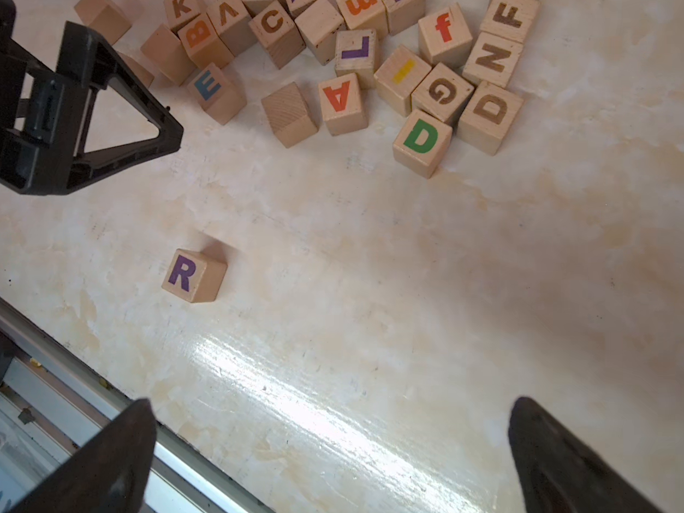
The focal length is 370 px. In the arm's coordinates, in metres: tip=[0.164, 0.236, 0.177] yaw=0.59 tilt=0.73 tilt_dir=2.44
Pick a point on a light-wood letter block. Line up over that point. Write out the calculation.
Light-wood letter block: at (192, 281)
Going straight down, the gripper lands at: (385, 353)
Error right in the image: about -0.134 m
Error up in the image: about 0.045 m
Image right, in the arm's axes = (cos(yaw), sin(yaw)) = (cos(0.59), sin(0.59)) = (0.831, 0.556)
Image up, in the arm's axes = (-sin(yaw), cos(yaw)) = (-0.556, 0.831)
Move = error right * image right + error up * image up = -0.134 * (0.831, 0.556) + 0.045 * (-0.556, 0.831) = (-0.136, -0.037) m
New position = tip + move = (0.164, 0.236) + (-0.136, -0.037) = (0.028, 0.199) m
Distance to move = sqrt((-0.136)^2 + (-0.037)^2) = 0.141 m
Already lined up (within 0.02 m)? 0.141 >= 0.02, so no
